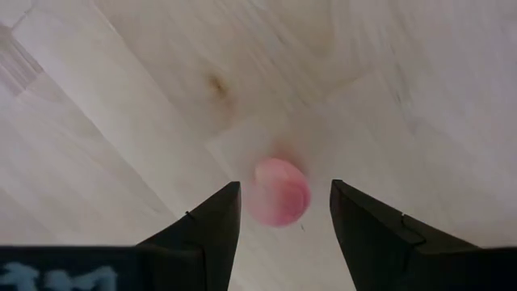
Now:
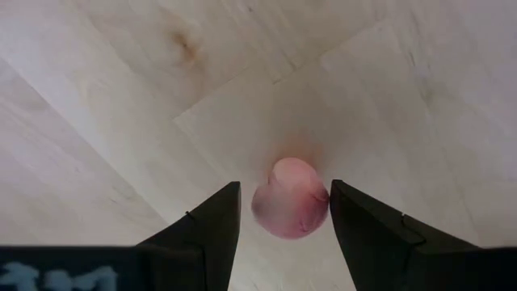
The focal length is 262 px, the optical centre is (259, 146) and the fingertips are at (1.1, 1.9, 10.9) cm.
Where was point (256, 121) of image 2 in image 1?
[273, 146]
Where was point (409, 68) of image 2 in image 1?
[395, 104]
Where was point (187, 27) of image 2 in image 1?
[222, 72]
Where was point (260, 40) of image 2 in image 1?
[279, 83]
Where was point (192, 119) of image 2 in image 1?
[221, 144]
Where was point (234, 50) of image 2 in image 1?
[258, 91]
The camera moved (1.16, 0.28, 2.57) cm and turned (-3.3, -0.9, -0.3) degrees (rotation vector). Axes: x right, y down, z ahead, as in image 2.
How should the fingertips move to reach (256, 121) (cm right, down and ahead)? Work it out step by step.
Same point in image 1: (273, 146)
Lens distortion: small
With the camera's turn undone = (273, 146) rotated by (3.3, 0.9, 0.3) degrees = (277, 131)
Shift in x = 277 − 256 = 21 px
Pixels from centre = 277 − 259 = 18 px
Depth = (focal length × move right − pixels from centre × move ahead) ÷ shift = (262 × 1.16 − 18 × 2.57) ÷ 21 = (303.92 − 46.26) ÷ 21 = 257.66 ÷ 21 = 12.3 cm
Right of the camera = (x − centre x) × depth ÷ focal length = (256 − 259) × 12.3 ÷ 262 = -0.1 cm
Down from the camera = (y − centre y) × depth ÷ focal length = (121 − 146) × 12.3 ÷ 262 = -1.2 cm
From the fingertips = (right, down, depth) − fingertips = (-0.1, -1.2, 12.3) − (1.1, 1.9, 10.9) = (-1.2, -3.1, 1.4) cm
Would the fingertips close on that exact spot? no
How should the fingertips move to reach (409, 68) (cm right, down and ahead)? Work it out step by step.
Same point in image 1: (395, 104)
Lens distortion: small
With the camera's turn undone = (395, 104) rotated by (3.3, 0.9, 0.3) degrees = (402, 89)
Shift in y = 89 − 68 = 21 px
Pixels from centre = 89 − 146 = -57 px
Depth = (focal length × move down − pixels from centre × move ahead) ÷ shift = (262 × 0.28 − (-57) × 2.57) ÷ 21 = (73.36 − (-146.49)) ÷ 21 = 219.85 ÷ 21 = 10.5 cm
Right of the camera = (x − centre x) × depth ÷ focal length = (409 − 259) × 10.5 ÷ 262 = 6.0 cm
Down from the camera = (y − centre y) × depth ÷ focal length = (68 − 146) × 10.5 ÷ 262 = -3.1 cm
From the fingertips = (right, down, depth) − fingertips = (6.0, -3.1, 10.5) − (1.1, 1.9, 10.9) = (4.9, -5.0, -0.4) cm
Would the fingertips close on that exact spot? no
